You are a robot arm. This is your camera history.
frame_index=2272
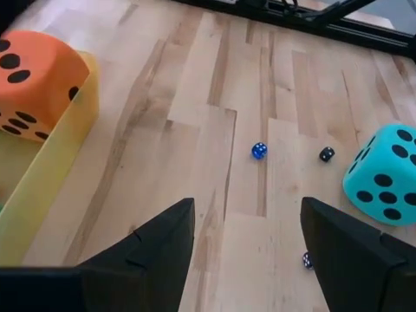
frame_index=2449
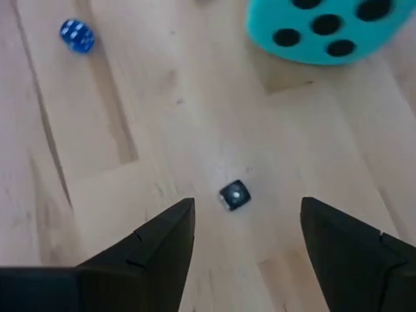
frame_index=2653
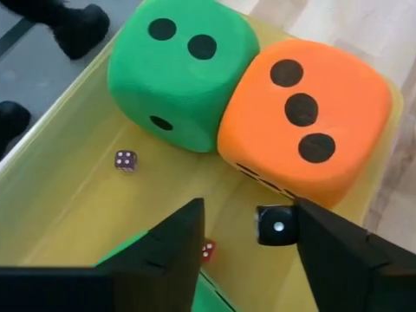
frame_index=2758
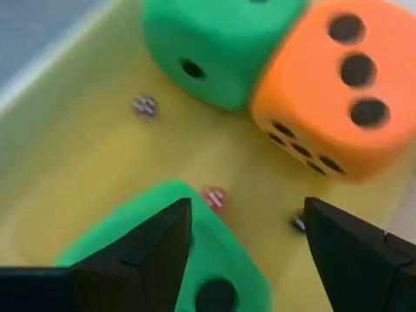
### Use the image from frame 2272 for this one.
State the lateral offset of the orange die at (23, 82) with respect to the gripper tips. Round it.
Estimate: 18 cm left.

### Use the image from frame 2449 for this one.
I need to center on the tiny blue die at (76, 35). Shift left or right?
Left, as far as I can tell.

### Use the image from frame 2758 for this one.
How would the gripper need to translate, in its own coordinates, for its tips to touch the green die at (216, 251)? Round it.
1 cm left, 2 cm down and 0 cm back to get there.

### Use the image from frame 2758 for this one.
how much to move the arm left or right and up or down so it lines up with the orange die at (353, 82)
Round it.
Move the gripper 5 cm right and 4 cm up.

